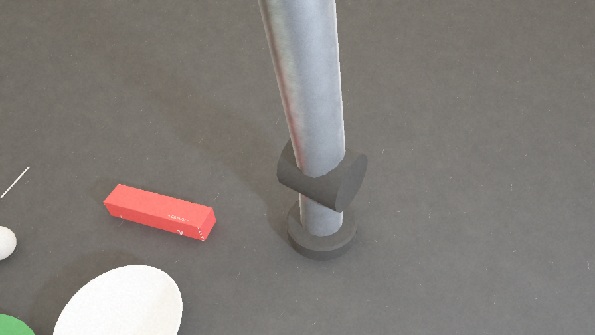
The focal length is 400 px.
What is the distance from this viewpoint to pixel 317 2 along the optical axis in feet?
1.078

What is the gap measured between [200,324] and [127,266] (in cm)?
13.9

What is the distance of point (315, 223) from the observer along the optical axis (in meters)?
0.607

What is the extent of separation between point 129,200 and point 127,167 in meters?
0.136

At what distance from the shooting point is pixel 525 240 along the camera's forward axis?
2.136 feet

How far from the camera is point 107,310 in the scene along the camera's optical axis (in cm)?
58.3

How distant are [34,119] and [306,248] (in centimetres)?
73.6

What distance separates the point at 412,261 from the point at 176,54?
2.782 ft

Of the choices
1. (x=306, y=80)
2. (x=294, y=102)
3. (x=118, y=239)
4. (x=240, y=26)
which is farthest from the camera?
(x=240, y=26)

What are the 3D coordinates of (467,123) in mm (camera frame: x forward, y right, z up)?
(862, 369, 94)

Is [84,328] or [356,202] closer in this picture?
[84,328]

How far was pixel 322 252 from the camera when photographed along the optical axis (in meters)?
0.617

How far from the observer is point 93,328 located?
56.5 cm

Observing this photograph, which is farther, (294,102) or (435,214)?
(435,214)

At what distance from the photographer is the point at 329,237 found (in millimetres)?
627

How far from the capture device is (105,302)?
0.586 meters

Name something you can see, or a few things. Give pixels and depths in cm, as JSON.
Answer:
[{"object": "box", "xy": [161, 211], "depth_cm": 67.0}]

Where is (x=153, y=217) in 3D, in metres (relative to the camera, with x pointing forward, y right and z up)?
(0.671, -0.243, -0.085)
